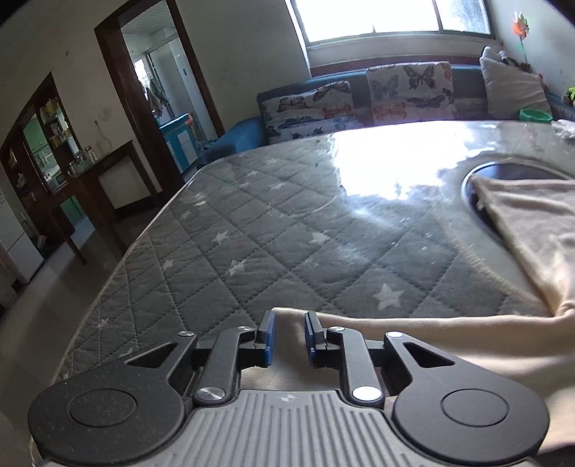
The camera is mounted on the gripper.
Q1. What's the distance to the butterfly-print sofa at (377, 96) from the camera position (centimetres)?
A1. About 144.7 cm.

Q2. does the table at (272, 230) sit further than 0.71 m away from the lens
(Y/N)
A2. N.

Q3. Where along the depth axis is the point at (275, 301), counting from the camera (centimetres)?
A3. About 21.5 cm.

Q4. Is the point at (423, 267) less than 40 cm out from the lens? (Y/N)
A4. Y.

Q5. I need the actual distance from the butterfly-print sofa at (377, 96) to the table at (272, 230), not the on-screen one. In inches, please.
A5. About 63.7 in.

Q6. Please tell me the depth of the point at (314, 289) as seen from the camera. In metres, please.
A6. About 0.212 m.

